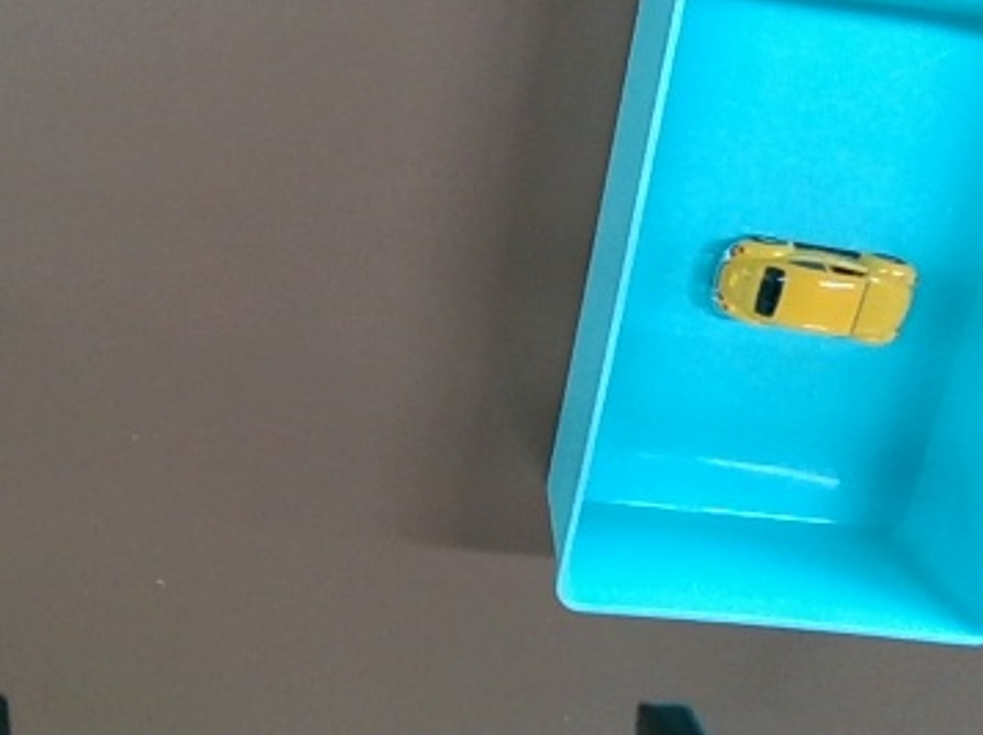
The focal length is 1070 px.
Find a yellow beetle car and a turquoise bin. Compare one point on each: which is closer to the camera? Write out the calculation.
Yellow beetle car: at (772, 282), depth ~ 55.8 cm
Turquoise bin: at (755, 474), depth ~ 62.8 cm
Depths: 55.8 < 62.8
Closer to the camera: yellow beetle car
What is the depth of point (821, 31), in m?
0.542
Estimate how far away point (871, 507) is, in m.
0.636
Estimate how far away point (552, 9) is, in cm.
53.4
